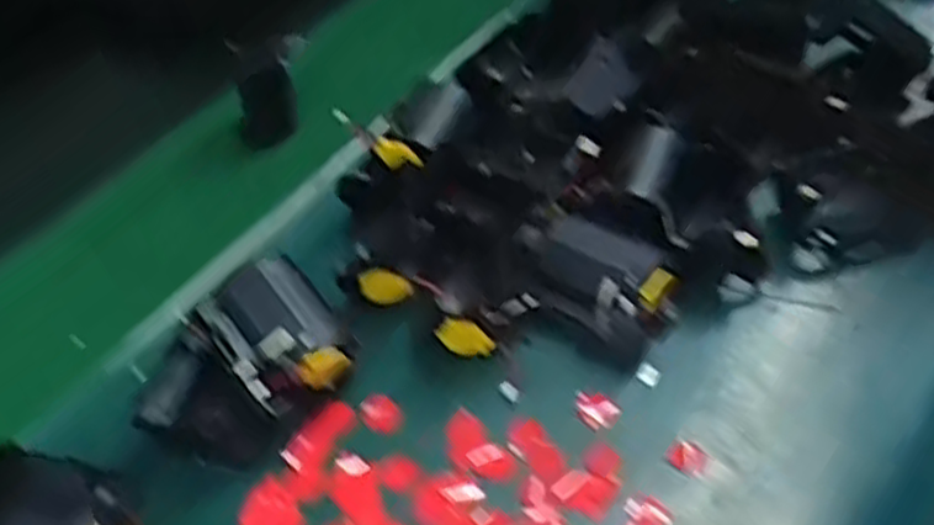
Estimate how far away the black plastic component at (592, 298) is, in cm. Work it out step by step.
Edge pixels: (551, 231), (670, 323)
Actual size ≈ 7.6 cm
Size in the image = √((670 - 551)² + (323 - 231)²) = 150 px
Focal length ≈ 930 px
Distance = focal length · actual size / size in the image = 930 · 7.6 / 150 = 47.1 cm
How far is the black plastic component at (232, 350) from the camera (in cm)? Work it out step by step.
Edge pixels: (137, 427), (304, 273)
Actual size ≈ 10.5 cm
Size in the image = √((304 - 137)² + (427 - 273)²) = 227 px
Distance = focal length · actual size / size in the image = 930 · 10.5 / 227 = 43.0 cm
